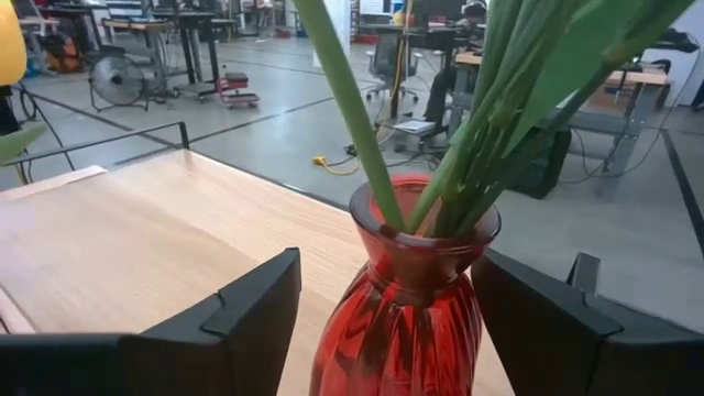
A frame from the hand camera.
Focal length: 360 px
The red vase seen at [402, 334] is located 1.0 inches from the end effector's fingertips.
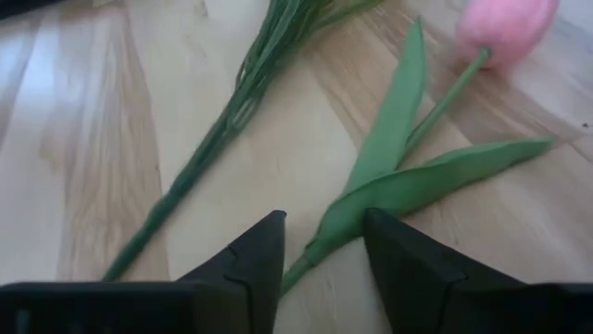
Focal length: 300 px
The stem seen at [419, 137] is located 1.8 inches from the end effector's fingertips.
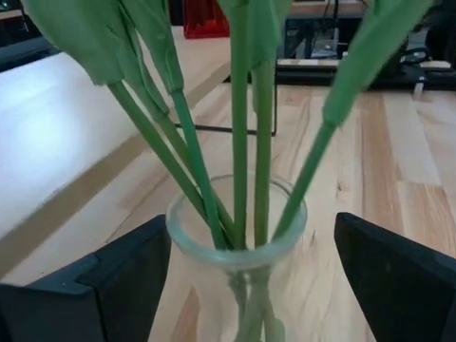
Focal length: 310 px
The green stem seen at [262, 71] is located 2.1 inches from the end effector's fingertips.
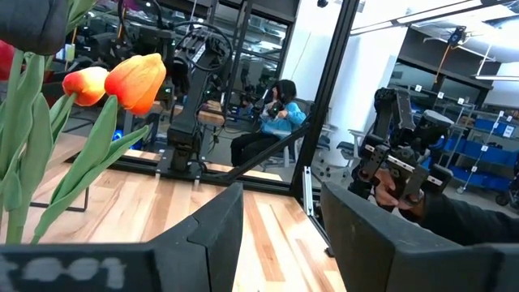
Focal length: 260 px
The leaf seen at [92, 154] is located 5.9 inches from the end effector's fingertips.
